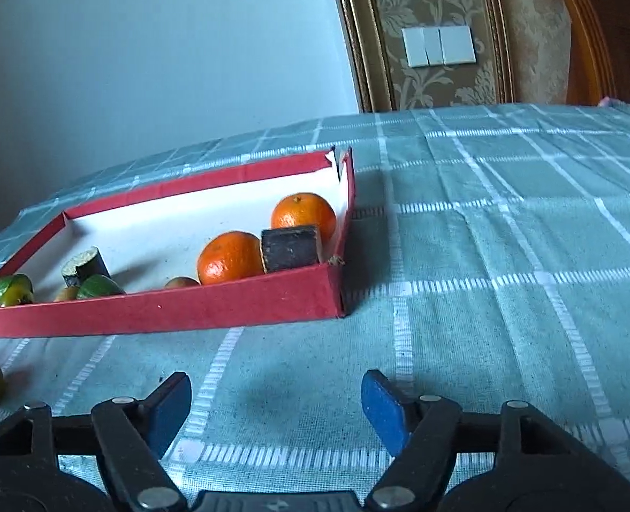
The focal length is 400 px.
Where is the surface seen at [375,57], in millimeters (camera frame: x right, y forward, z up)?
(137, 783, 427)

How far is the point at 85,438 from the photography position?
0.246 feet

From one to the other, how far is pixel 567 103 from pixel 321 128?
84.3cm

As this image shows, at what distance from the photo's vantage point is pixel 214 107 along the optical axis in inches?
33.91

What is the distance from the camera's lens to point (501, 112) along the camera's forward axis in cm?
54.8

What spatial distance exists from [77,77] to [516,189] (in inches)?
36.84

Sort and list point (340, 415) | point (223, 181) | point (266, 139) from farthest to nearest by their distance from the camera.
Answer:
point (266, 139), point (223, 181), point (340, 415)

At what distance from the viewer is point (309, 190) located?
360 millimetres

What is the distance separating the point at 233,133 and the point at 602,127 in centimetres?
76.0

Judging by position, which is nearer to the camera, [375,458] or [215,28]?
[375,458]

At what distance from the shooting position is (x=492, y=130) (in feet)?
1.510

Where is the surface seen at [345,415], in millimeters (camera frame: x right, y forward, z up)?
(14, 156, -66)

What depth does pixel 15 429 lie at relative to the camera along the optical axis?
6.4 centimetres

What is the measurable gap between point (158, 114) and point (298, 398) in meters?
0.861

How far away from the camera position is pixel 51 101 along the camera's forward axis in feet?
2.542

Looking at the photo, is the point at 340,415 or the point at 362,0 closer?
the point at 340,415

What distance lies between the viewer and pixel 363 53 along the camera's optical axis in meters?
0.776

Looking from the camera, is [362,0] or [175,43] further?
[175,43]

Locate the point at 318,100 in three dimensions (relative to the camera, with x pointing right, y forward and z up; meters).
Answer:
(0.014, 0.891, 0.365)

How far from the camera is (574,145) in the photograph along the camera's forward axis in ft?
1.279

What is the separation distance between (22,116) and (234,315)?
96.8cm

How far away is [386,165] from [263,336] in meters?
0.257

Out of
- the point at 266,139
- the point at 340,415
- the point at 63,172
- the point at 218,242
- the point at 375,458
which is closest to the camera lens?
the point at 375,458
